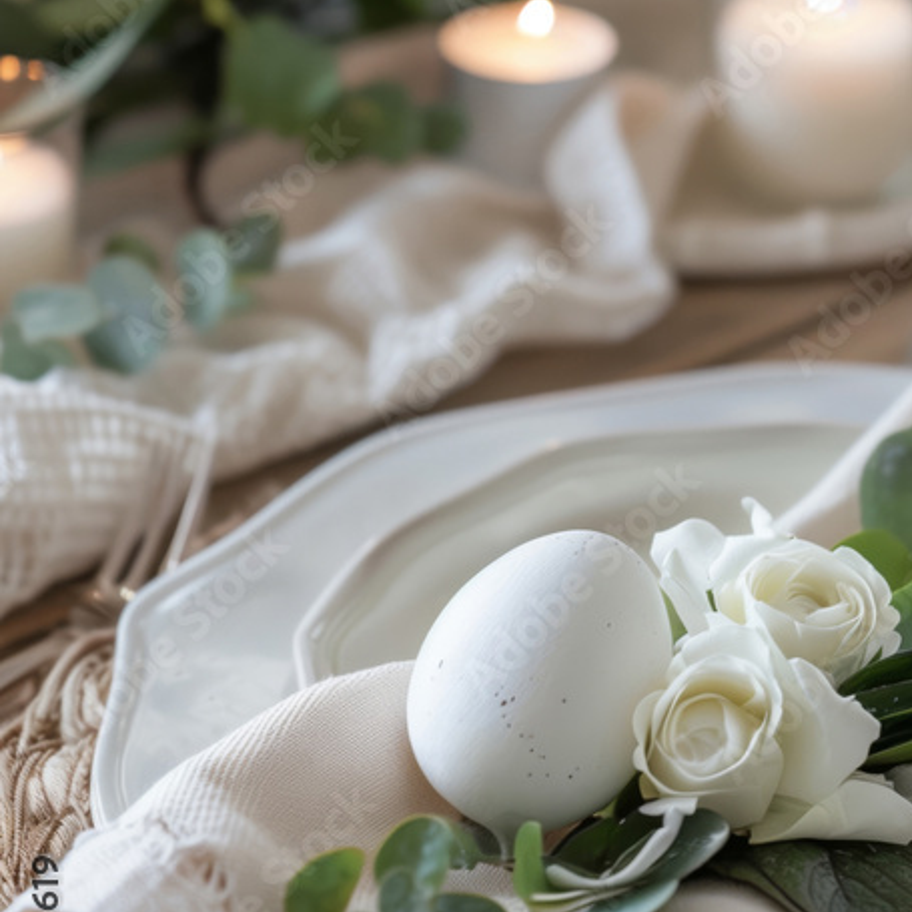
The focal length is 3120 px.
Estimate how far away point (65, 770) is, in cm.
61.6
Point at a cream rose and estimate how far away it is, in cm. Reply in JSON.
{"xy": [758, 740], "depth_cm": 54.4}
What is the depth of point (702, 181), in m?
0.865
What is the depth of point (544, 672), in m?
0.553
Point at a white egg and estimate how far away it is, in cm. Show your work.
Location: (540, 680)
Opposite edges: (472, 816), (612, 540)
Apparent span = sqrt((612 - 472)**2 + (816 - 540)**2) = 309 px
True span ~ 5.5 cm
Depth = focal length * true span / apparent span = 3120 * 5.5 / 309 = 55.5 cm
